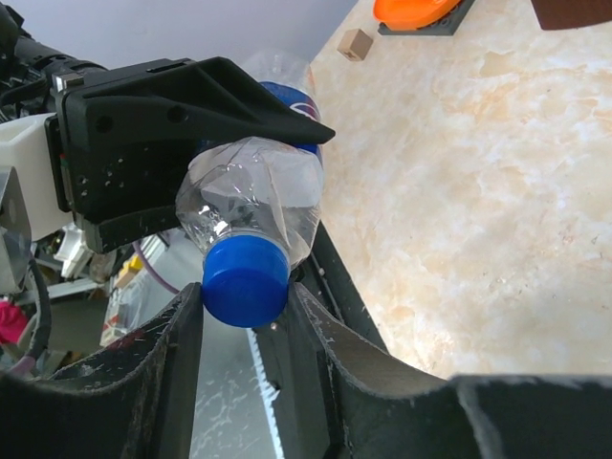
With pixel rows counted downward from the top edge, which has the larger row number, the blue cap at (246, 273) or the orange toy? the blue cap
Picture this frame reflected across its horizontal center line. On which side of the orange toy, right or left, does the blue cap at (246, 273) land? left
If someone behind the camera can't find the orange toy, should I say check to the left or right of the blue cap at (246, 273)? right
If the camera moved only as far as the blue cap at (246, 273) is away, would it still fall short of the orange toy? yes
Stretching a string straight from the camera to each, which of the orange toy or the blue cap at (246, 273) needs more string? the orange toy
